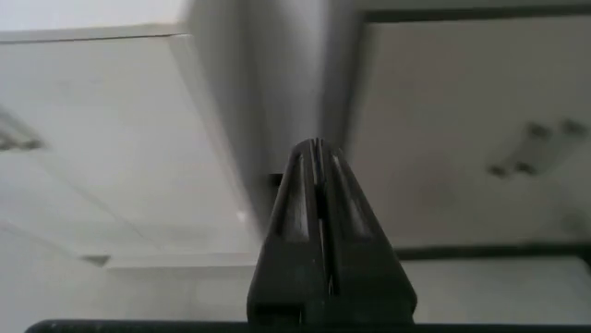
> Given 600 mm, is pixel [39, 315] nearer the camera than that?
no
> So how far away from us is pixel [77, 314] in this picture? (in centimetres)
90.9 cm, roughly.
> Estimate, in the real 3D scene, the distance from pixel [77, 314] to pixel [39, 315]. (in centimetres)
Looks like 11.6 cm.
